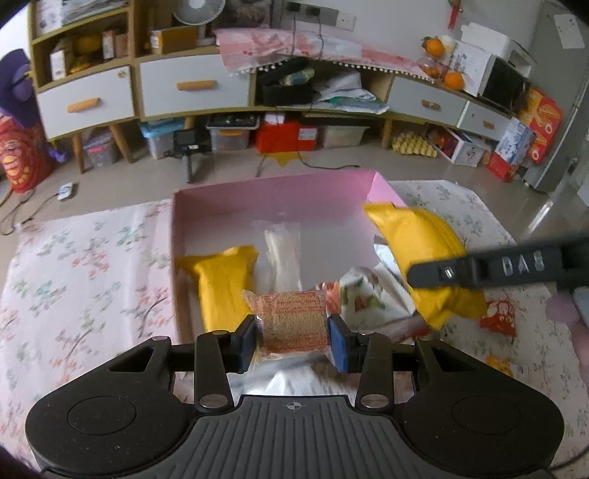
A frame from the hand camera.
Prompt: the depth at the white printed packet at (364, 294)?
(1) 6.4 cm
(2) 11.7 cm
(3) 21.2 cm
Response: (3)

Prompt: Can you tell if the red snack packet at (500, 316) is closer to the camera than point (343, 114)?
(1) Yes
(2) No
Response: (1)

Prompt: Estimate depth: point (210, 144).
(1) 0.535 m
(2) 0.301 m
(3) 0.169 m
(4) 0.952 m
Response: (4)

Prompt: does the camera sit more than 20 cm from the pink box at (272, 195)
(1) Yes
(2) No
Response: (1)

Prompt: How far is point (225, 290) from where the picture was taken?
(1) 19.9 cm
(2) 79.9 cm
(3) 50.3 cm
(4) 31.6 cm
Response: (1)

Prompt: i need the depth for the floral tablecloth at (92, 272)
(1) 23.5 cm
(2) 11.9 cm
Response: (1)

